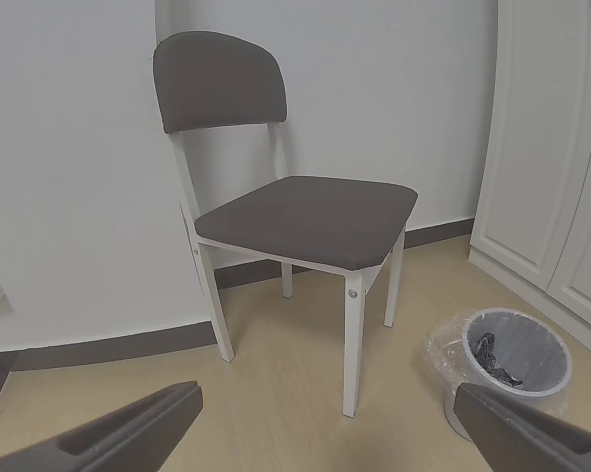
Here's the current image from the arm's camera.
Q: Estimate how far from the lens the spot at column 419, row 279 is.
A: 102.4 centimetres
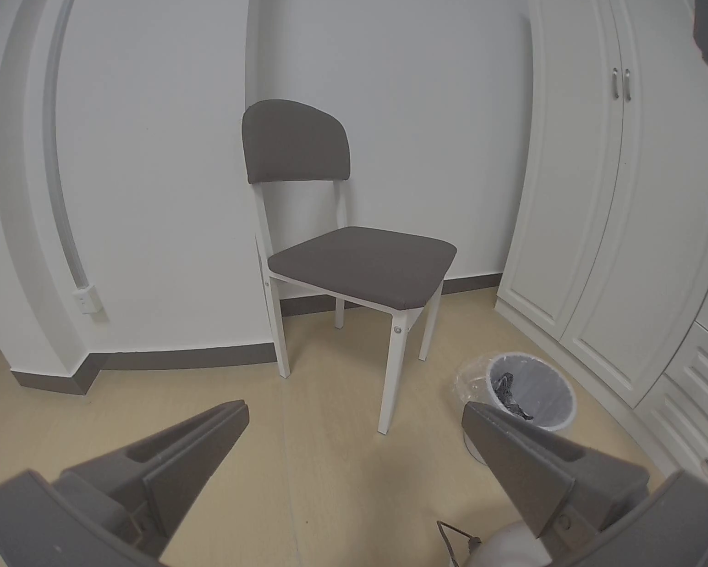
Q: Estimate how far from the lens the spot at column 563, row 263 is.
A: 71.7 centimetres
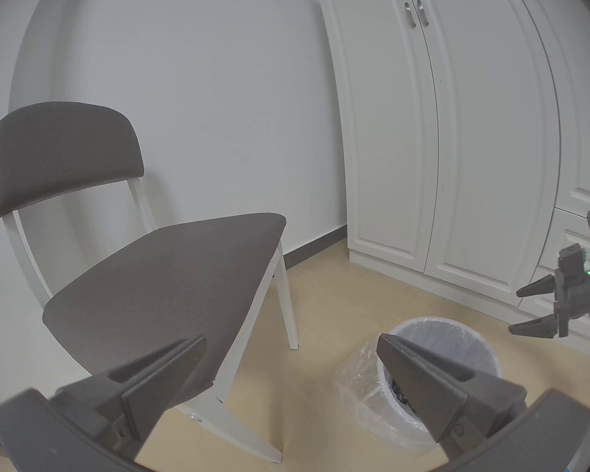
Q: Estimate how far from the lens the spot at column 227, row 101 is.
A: 61.1 centimetres
